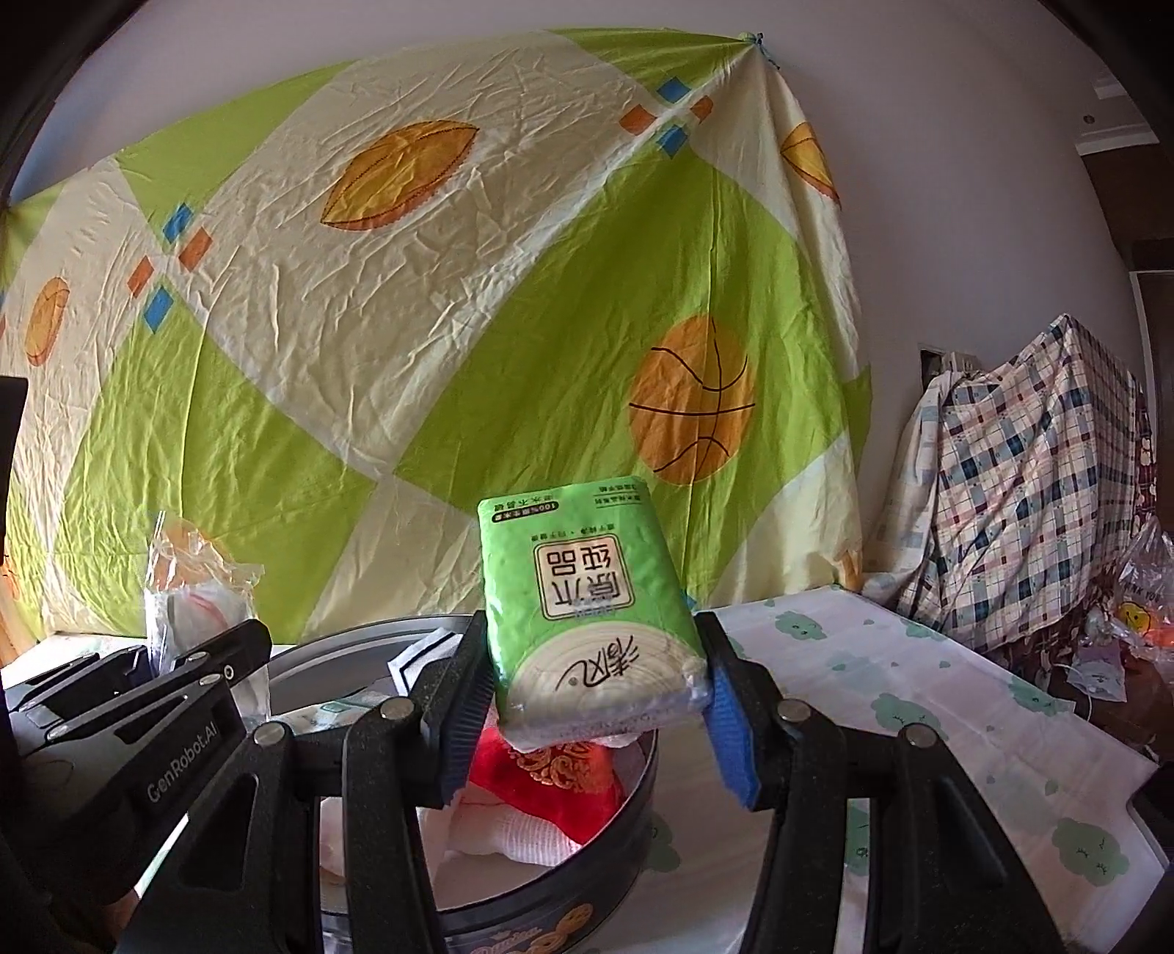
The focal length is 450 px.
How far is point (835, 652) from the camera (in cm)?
34.2
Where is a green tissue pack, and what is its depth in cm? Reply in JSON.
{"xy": [596, 650], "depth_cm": 9.6}
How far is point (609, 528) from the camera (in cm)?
11.6
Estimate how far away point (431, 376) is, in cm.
35.4
